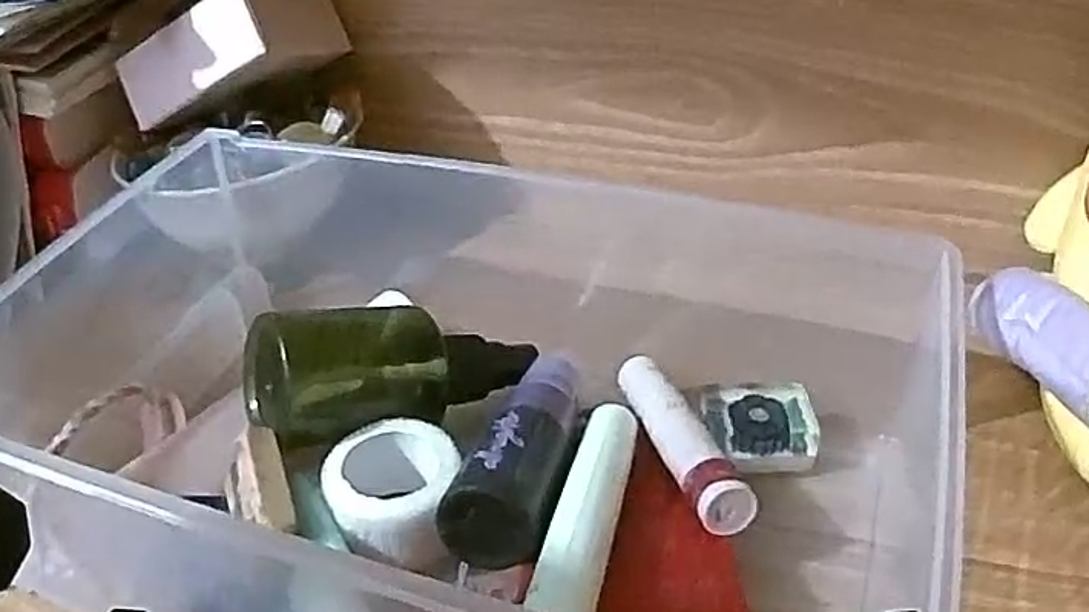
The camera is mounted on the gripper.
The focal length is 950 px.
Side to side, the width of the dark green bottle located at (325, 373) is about 34 millimeters.
